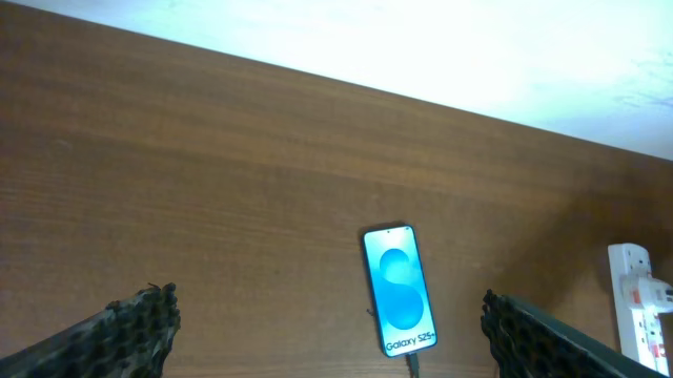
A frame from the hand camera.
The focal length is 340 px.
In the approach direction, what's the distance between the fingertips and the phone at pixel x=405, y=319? 24.8 centimeters.
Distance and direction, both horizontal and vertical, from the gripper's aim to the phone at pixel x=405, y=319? Right 8.7 centimeters, down 27.0 centimeters.
